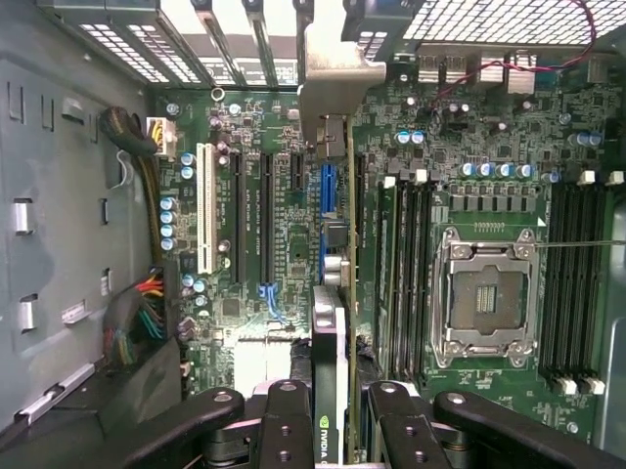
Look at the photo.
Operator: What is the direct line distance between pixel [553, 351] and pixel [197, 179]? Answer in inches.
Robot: 11.1
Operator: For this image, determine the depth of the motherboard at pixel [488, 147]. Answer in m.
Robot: 0.267
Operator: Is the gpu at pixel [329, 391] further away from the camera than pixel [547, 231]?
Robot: No
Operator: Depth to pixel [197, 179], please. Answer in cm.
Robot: 25.1
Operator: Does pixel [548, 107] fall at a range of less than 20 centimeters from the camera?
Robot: No
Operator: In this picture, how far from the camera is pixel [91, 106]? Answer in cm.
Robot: 19.3
